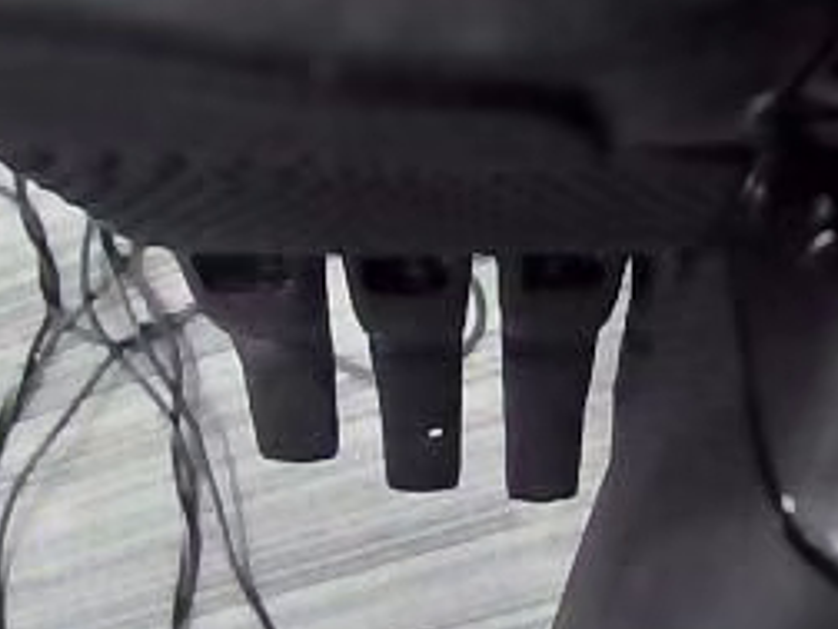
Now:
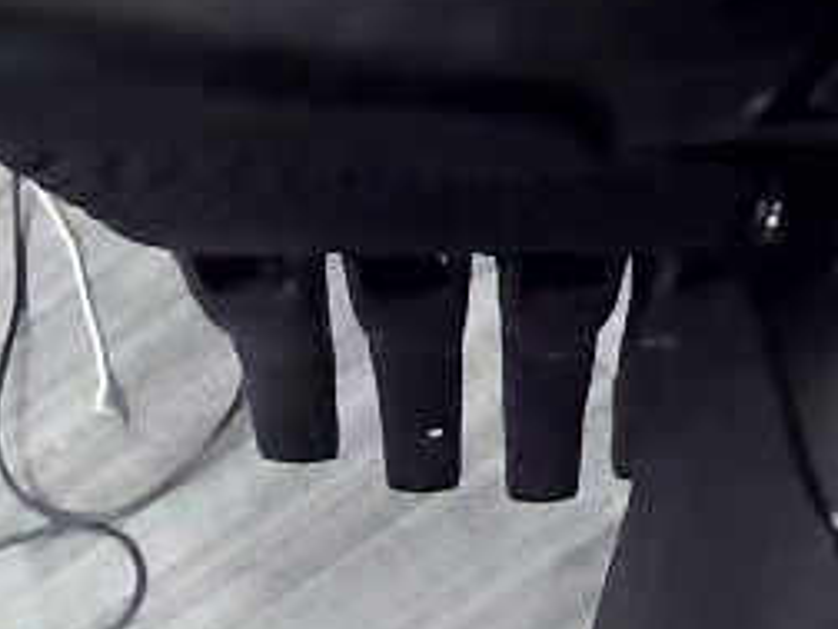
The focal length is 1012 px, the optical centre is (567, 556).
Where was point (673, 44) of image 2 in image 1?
on the gripper
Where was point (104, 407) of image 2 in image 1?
hidden
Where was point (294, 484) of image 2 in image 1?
hidden
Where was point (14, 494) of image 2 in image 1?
hidden
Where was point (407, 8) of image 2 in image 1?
on the gripper
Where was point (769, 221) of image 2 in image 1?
on the gripper
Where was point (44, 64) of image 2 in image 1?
on the gripper
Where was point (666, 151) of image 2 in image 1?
on the gripper
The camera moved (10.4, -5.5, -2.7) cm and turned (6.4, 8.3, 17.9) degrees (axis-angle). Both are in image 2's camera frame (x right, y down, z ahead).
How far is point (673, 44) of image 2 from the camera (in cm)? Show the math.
Match in image 1: it moves with the camera, so can't triangulate
Estimated depth ≈ 4.8 cm
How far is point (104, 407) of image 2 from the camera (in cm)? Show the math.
Match in image 1: hidden, so can't triangulate
Estimated depth ≈ 71.9 cm
